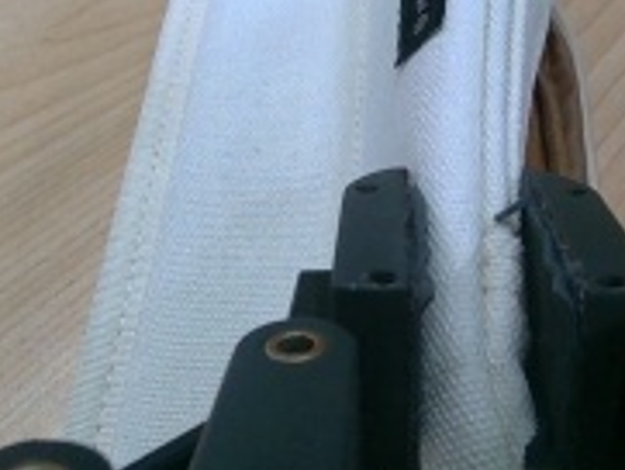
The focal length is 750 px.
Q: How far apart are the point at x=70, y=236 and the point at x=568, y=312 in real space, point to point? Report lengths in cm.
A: The distance is about 14.4 centimetres.
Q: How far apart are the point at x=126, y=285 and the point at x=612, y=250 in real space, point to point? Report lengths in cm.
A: The distance is about 12.3 centimetres.
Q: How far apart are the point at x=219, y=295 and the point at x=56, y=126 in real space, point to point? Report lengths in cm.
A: The distance is about 7.3 centimetres.
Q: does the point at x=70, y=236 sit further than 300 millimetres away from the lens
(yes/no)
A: No
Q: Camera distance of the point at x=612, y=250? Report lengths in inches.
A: Roughly 3.3 inches from the viewpoint.
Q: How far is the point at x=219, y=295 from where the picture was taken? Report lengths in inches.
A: 6.9 inches, roughly.
